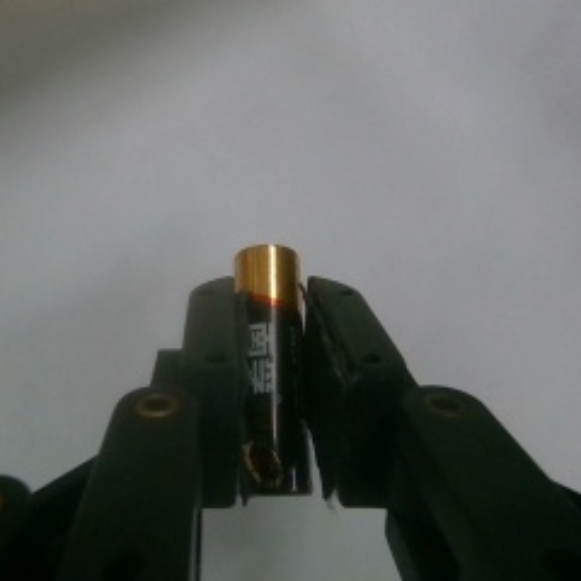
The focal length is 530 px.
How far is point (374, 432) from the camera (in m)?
0.07
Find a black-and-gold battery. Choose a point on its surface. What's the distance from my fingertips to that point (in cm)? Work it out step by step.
Where the fingertips would meet: pixel (265, 325), depth ≈ 11.4 cm
Black-and-gold battery: pixel (274, 446), depth ≈ 8.6 cm
Forward = object depth - fingertip depth = 8.6 - 11.4 = -2.8 cm
Right of the fingertips ≈ -0.1 cm
Down from the fingertips ≈ 1.8 cm
Straight-line distance = √(forward² + right² + down²) = √((-2.8)² + (-0.1)² + 1.8²) = 3.3 cm
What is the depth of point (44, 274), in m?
0.14
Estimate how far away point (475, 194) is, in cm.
20.4
